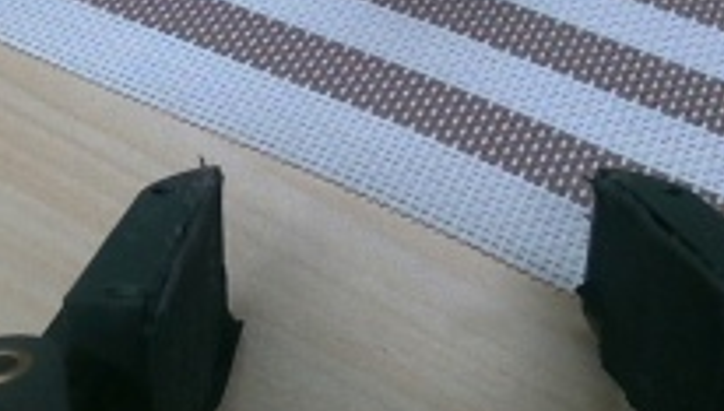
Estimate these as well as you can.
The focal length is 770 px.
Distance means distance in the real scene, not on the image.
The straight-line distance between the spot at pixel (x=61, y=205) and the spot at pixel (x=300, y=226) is 3.8 centimetres.
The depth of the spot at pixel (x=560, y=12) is 13.8 centimetres.
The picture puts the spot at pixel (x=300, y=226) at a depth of 11.7 centimetres.
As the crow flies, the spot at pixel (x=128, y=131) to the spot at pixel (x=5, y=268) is 2.9 centimetres.
